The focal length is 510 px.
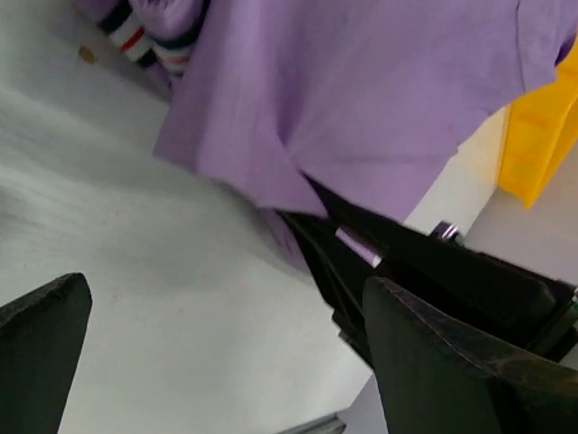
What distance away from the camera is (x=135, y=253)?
0.664ft

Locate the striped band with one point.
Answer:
(143, 43)

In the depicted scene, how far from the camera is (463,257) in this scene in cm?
19.5

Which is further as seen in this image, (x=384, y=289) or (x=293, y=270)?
(x=293, y=270)

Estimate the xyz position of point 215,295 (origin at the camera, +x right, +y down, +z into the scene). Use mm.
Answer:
(-41, 44, 278)

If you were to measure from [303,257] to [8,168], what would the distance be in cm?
15.4

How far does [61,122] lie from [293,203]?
0.09 metres

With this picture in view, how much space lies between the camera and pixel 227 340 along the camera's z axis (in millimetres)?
325

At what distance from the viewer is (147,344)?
0.25 metres

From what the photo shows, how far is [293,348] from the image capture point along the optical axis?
449 millimetres

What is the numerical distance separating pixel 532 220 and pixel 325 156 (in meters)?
0.79

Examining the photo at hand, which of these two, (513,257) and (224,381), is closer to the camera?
(224,381)

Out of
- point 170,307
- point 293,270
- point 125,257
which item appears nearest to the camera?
point 125,257

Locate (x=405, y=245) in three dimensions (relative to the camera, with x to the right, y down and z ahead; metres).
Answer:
(0.046, 0.012, 0.206)

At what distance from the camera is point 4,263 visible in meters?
0.15

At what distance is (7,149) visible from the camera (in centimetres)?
13.4

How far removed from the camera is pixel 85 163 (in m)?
0.16

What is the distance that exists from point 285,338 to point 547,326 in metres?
0.26

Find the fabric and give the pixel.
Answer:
(380, 59)
